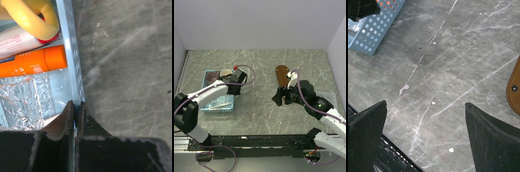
**From where this photo was taken, how far away is the spot at <377, 89>, in cm?**
In this image, the depth of the spot at <377, 89> is roughly 40cm.

**From where this photo was taken, how far away is the spot at <489, 42>, in cm?**
In this image, the depth of the spot at <489, 42> is roughly 33cm.

**From where this photo was taken, how far away is the spot at <476, 123>, in cm?**
In this image, the depth of the spot at <476, 123> is roughly 11cm.

**From where this photo was taken, how far away is the spot at <511, 65>, in cm?**
In this image, the depth of the spot at <511, 65> is roughly 32cm.

**From where this photo was taken, how far away is the spot at <492, 64>, in cm?**
In this image, the depth of the spot at <492, 64> is roughly 33cm.

**From where this photo was taken, how far away is the spot at <353, 44>, in cm?**
In this image, the depth of the spot at <353, 44> is roughly 35cm.

**Between the spot at <377, 89> and the spot at <476, 123>, how far is it, in cm?**
The estimated distance from the spot at <377, 89> to the spot at <476, 123> is 34cm.

**Say the depth of the spot at <442, 146>. Use cm.**
Measured from the camera, the spot at <442, 146> is 33cm away.

